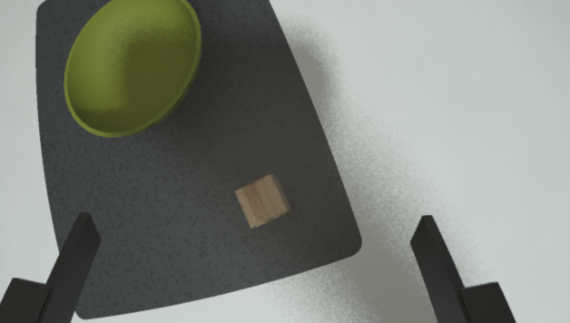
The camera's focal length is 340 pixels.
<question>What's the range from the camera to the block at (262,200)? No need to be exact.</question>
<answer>Around 188 mm.</answer>
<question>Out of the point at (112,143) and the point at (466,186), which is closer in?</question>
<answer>The point at (466,186) is nearer.</answer>
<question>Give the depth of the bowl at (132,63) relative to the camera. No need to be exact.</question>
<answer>The bowl at (132,63) sits about 235 mm away.</answer>
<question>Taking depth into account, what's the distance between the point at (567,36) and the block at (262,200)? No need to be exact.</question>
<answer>They're about 275 mm apart.</answer>
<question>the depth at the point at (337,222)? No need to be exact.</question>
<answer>Approximately 204 mm.</answer>
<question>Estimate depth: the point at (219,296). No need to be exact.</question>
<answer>207 mm.</answer>
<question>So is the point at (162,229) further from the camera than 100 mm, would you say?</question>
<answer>yes</answer>
